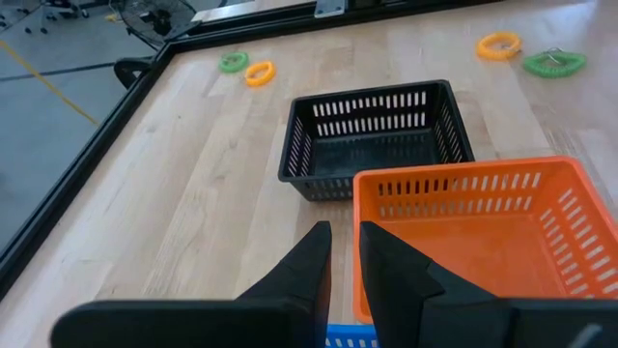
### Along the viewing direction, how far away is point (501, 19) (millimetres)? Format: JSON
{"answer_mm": 433}

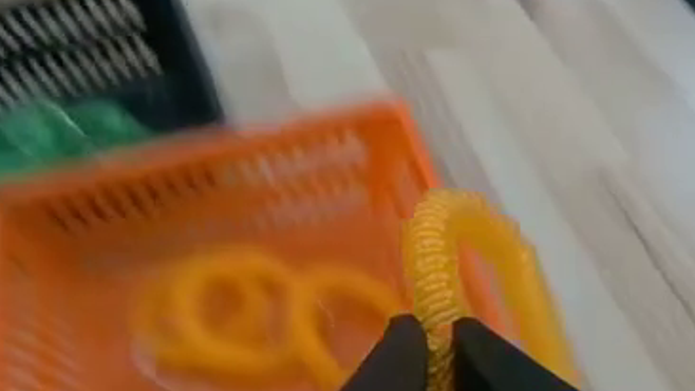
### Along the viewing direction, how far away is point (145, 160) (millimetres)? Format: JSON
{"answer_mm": 221}

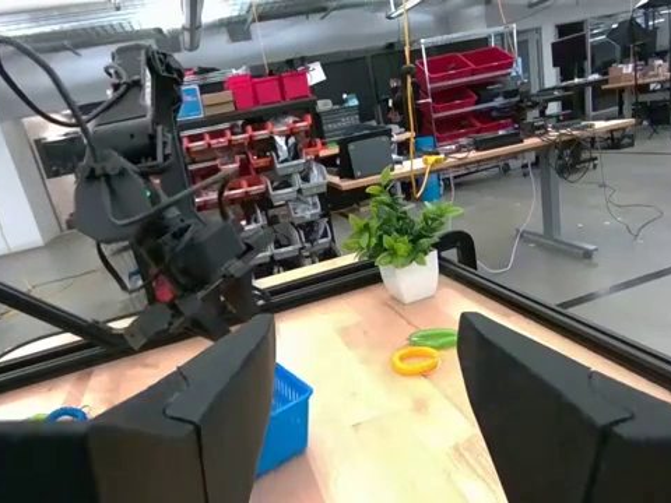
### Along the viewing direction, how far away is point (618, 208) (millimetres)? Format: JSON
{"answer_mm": 3472}

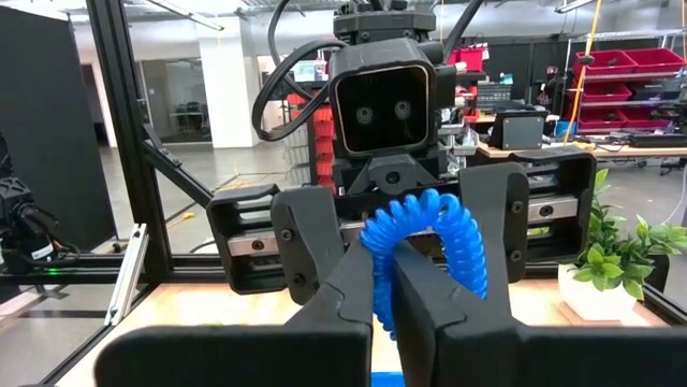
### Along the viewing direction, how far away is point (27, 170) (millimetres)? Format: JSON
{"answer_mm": 1924}

